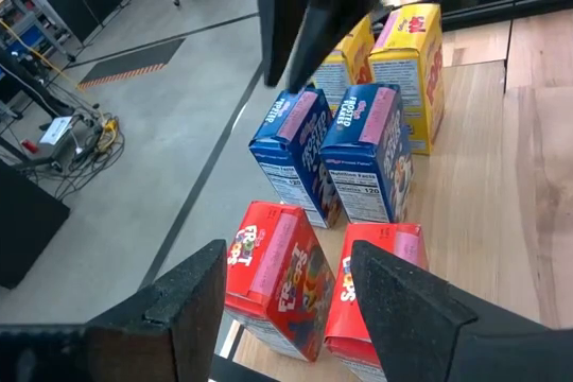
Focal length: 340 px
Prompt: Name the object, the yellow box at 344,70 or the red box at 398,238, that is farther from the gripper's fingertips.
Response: the yellow box

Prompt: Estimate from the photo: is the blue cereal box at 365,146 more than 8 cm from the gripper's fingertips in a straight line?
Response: yes

